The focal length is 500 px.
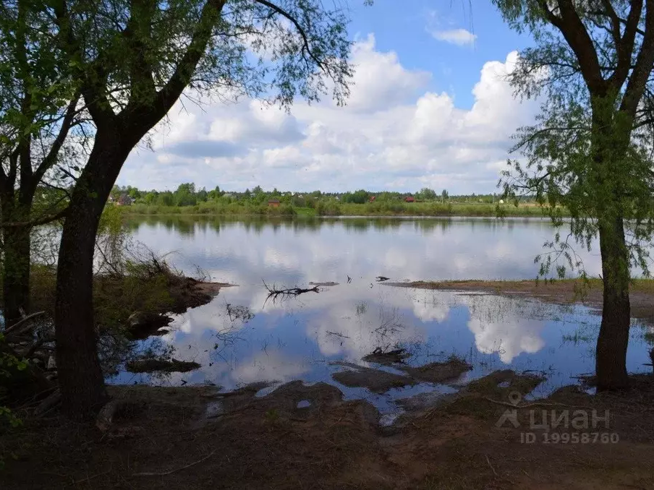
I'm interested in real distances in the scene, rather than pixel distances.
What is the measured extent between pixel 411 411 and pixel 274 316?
9.50m

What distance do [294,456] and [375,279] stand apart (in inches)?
762

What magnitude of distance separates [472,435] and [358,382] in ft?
12.2

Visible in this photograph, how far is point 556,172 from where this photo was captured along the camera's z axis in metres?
6.78

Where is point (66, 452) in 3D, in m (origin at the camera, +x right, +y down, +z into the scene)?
(-2.81, 2.24, 5.45)

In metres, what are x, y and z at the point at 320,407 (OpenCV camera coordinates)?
(-0.09, 2.46, 7.60)

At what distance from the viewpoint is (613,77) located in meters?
7.94

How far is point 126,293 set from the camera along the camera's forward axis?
50.8ft

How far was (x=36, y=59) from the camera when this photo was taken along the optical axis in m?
4.07

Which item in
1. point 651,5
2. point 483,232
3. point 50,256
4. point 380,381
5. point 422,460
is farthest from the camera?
point 483,232

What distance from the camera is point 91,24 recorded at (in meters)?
5.50

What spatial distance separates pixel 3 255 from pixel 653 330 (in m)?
15.5

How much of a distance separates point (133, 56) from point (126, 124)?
946mm

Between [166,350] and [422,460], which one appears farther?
[166,350]

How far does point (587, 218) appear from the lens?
22.3 ft

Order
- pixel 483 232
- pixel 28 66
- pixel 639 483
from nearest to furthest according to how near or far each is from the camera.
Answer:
pixel 28 66
pixel 639 483
pixel 483 232

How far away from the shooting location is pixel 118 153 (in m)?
6.26

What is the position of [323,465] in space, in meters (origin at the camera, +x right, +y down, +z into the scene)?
(-0.04, 2.37, 5.41)

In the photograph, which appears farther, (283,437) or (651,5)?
(651,5)

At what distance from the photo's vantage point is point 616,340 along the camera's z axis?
312 inches

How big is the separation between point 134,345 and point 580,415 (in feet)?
35.7

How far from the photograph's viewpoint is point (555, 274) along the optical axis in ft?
86.7
